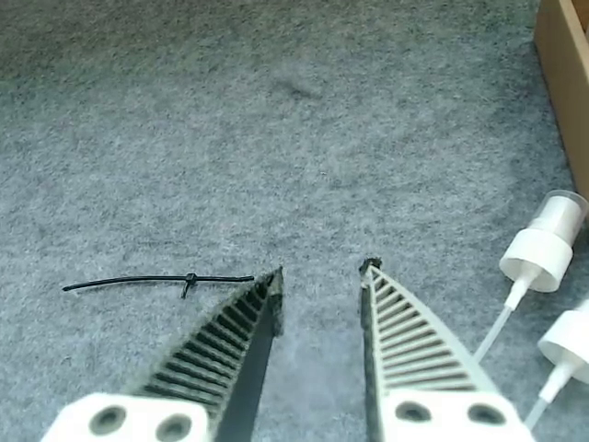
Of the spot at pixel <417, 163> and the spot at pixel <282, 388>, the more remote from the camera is the spot at pixel <417, 163>.
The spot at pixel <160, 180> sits 26 centimeters from the camera.
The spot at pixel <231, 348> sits 10 centimeters from the camera.
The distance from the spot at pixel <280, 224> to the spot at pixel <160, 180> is 9 centimeters.
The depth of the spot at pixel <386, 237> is 20 centimeters.
